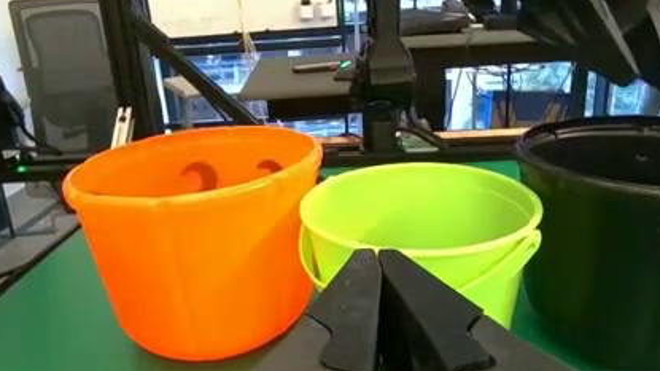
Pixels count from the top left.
The range from the camera to the spot at pixel (x=175, y=231) is 30 cm.
Given the spot at pixel (x=201, y=46) and the spot at pixel (x=469, y=312), the farther one from the lens is the spot at pixel (x=201, y=46).
When the spot at pixel (x=380, y=96) and the spot at pixel (x=81, y=198) are compared by camera distance, the farther is the spot at pixel (x=380, y=96).
The spot at pixel (x=401, y=105) is at a depth of 73 cm.
